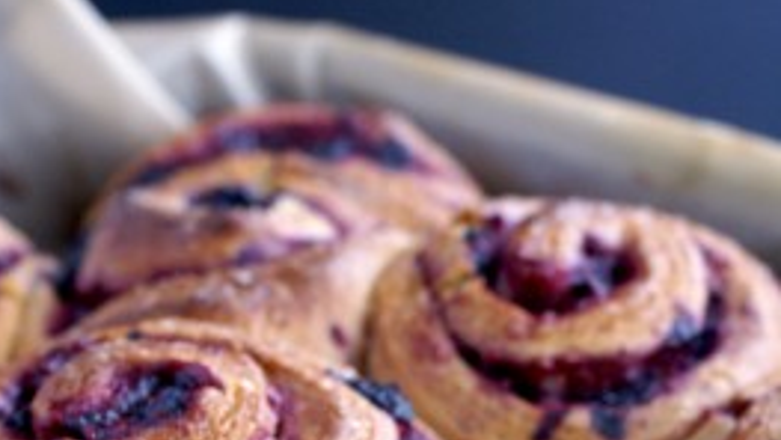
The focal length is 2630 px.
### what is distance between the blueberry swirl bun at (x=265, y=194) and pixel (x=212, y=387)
about 102 mm

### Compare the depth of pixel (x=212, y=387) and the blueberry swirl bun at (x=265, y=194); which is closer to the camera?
pixel (x=212, y=387)

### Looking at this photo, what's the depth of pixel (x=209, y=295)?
about 453 mm

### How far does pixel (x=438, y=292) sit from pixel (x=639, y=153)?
about 96 mm

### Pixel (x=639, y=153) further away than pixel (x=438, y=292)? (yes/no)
yes

